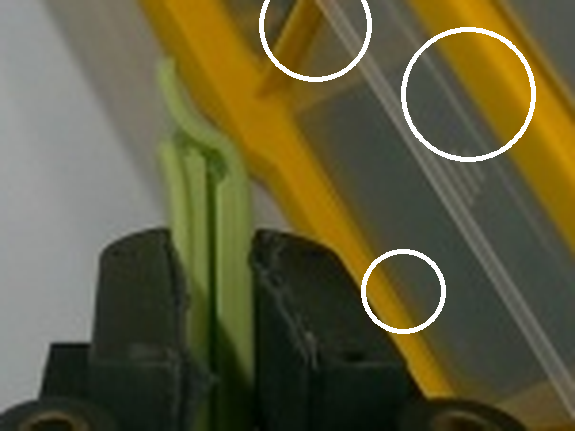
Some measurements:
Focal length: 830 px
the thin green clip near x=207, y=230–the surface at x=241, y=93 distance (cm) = 17.2
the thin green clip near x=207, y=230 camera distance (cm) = 8.7
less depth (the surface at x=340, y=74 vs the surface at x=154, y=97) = surface at x=340, y=74
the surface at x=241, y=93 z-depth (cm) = 25.5
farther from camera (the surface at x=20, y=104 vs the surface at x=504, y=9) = surface at x=20, y=104
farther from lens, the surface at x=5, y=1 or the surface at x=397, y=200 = surface at x=5, y=1
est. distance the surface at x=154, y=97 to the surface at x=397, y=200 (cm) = 9.5
